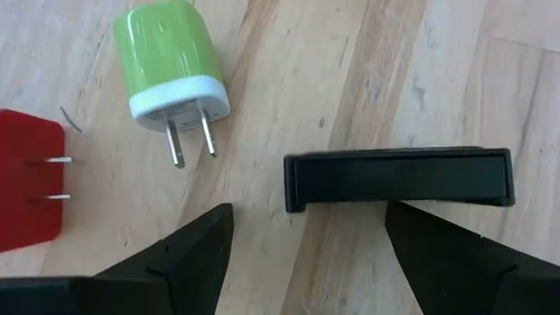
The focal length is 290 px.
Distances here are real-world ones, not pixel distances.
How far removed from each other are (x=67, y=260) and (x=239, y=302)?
0.066 m

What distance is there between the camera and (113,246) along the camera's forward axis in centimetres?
10.7

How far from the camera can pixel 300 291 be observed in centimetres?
10.3

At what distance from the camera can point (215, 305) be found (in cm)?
8.6

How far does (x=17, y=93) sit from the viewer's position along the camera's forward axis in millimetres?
112

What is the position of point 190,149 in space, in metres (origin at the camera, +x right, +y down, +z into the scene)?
(-0.033, -0.003, 0.109)

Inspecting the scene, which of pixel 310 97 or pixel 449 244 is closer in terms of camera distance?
pixel 449 244

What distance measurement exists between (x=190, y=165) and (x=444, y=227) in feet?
0.281

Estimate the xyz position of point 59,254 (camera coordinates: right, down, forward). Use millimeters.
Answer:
(-82, 36, 107)

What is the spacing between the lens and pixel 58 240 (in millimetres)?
107

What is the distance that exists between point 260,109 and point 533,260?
88 mm

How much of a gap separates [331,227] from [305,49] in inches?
2.63

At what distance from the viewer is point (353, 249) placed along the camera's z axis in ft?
0.337

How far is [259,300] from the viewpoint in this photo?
103 mm

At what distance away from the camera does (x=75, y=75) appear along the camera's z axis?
0.369 feet
